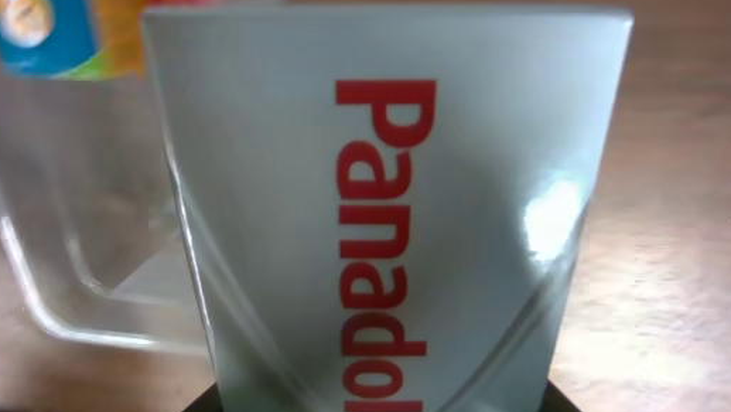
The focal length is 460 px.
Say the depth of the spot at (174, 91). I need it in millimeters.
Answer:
51 mm
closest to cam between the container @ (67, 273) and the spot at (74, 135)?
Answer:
the spot at (74, 135)
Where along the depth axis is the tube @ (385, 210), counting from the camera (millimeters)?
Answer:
56 mm
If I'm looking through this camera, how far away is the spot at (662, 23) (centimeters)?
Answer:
23.8 cm
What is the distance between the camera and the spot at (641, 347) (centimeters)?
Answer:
30.8 cm
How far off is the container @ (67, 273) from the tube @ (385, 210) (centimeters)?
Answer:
40.0 cm
